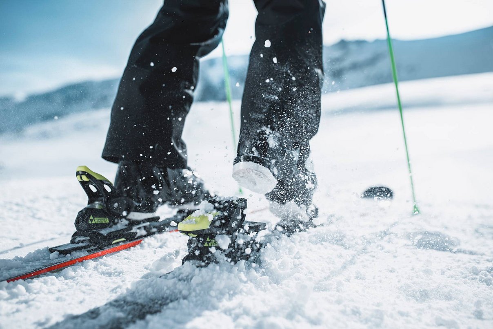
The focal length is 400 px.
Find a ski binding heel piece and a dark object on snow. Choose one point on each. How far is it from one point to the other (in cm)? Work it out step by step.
Ski binding heel piece: pixel (220, 232), depth ~ 73.8 cm
Dark object on snow: pixel (378, 193), depth ~ 132.3 cm
Difference in the image plane ~ 49.0 cm
Depth difference = 132.3 - 73.8 = 58.5 cm
Distance = sqrt(difference in the image plane**2 + depth difference**2) = sqrt(49.0**2 + 58.5**2) = 76.3 cm
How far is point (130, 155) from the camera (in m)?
0.997
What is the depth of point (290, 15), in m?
0.895
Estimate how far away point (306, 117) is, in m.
0.914
